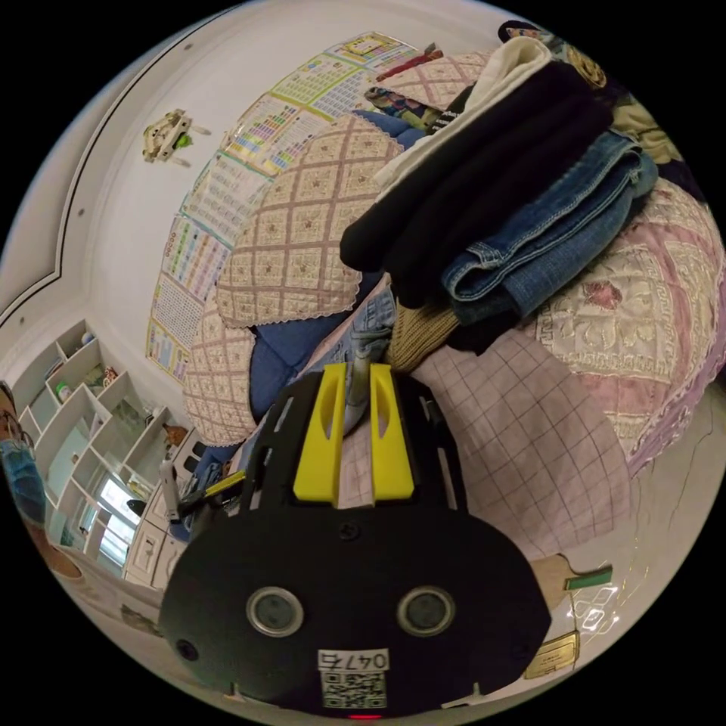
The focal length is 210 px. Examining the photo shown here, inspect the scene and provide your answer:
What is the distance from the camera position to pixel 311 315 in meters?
0.90

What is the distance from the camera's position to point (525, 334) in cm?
19.4

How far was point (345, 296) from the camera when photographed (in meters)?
0.85

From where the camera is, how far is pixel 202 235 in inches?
48.18

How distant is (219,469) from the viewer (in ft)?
4.17

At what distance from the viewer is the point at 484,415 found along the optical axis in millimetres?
187

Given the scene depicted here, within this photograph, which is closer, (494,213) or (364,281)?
(494,213)

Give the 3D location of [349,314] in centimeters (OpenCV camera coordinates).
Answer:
(-7.1, -22.9, 89.5)

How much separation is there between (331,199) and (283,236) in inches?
10.94

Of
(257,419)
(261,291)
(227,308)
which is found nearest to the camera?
(261,291)

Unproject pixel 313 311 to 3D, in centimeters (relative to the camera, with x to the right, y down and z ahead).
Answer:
(-23.1, -24.2, 89.4)

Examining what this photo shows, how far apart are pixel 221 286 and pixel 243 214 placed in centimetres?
63.9

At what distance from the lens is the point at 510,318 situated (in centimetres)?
20.0

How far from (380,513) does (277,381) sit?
4.043ft

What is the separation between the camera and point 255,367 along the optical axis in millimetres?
1151

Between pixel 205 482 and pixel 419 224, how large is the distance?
6.030 ft

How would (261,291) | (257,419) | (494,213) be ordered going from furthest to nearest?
(257,419), (261,291), (494,213)

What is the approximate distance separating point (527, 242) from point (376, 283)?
735mm

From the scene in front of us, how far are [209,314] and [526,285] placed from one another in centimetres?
157.4

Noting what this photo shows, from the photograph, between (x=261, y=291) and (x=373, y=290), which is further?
(x=261, y=291)

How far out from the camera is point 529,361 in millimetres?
171

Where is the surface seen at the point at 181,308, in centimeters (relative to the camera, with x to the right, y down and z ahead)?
(-177.9, -57.3, 155.0)

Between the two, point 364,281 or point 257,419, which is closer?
point 364,281
